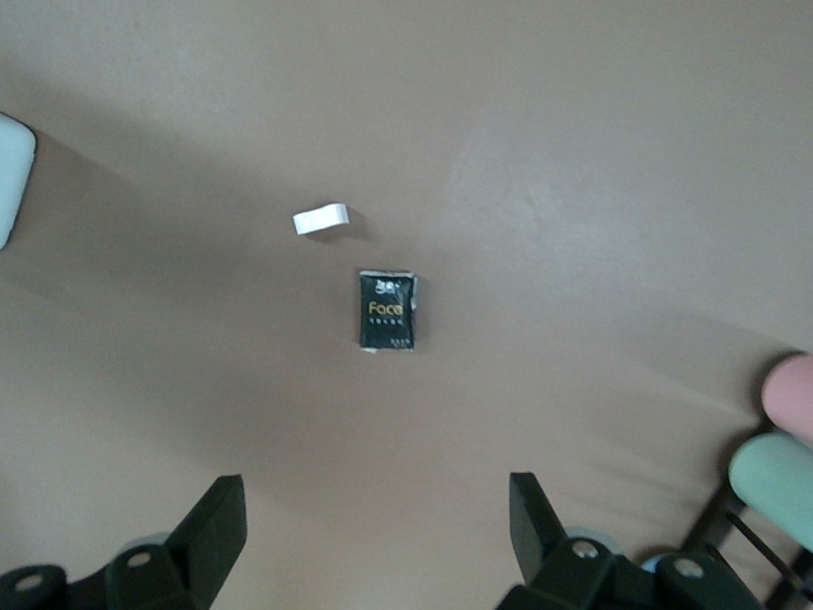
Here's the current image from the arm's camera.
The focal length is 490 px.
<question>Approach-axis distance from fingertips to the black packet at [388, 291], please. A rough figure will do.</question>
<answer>12 inches</answer>
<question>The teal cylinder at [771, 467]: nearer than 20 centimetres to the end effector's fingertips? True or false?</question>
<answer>false</answer>
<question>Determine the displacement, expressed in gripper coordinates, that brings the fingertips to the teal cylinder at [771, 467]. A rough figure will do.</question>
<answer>right 13 inches, then down 4 inches, then forward 10 inches</answer>
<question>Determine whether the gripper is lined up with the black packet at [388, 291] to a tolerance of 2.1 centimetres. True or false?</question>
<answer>false</answer>
